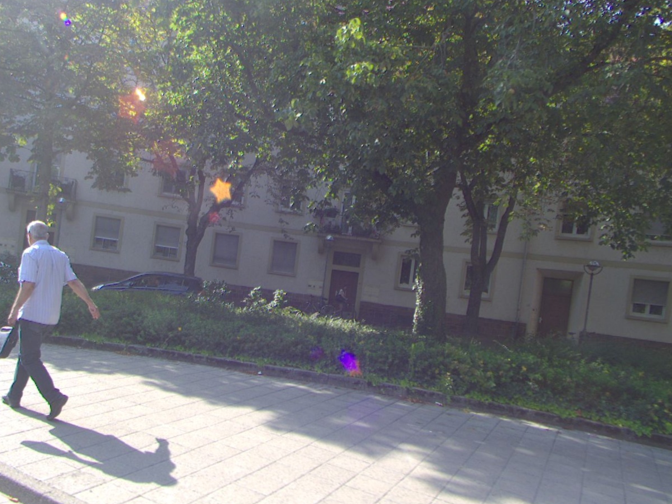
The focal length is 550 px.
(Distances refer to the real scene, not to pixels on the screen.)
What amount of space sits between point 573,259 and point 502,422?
20.9m

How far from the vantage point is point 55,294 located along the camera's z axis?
462 centimetres

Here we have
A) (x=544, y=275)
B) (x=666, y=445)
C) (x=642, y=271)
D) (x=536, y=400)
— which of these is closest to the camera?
(x=666, y=445)

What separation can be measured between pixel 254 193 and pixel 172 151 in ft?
51.4

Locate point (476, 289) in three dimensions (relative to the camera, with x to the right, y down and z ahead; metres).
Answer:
(5.60, 1.50, 23.23)

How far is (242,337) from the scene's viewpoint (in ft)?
27.0

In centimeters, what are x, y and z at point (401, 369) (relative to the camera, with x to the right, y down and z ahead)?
(89, 159, 778)

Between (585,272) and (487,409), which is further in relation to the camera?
(585,272)

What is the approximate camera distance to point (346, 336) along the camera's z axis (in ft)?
30.7

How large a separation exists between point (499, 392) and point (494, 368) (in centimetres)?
32

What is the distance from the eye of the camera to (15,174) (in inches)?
951

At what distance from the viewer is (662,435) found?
22.1 ft

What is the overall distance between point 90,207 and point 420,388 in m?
23.3

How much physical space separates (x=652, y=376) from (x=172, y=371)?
6.97 meters

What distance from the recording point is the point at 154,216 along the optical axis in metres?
27.0

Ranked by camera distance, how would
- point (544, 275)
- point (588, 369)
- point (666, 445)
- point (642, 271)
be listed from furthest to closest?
point (544, 275), point (642, 271), point (588, 369), point (666, 445)

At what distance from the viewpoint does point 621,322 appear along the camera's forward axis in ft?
81.9

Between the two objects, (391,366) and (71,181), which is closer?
(391,366)

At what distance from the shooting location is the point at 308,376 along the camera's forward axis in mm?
7600

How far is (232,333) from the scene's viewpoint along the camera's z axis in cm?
845

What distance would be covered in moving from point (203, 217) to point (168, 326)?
19.8 meters

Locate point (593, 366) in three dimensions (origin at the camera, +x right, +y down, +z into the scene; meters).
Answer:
(3.84, 1.68, 8.83)
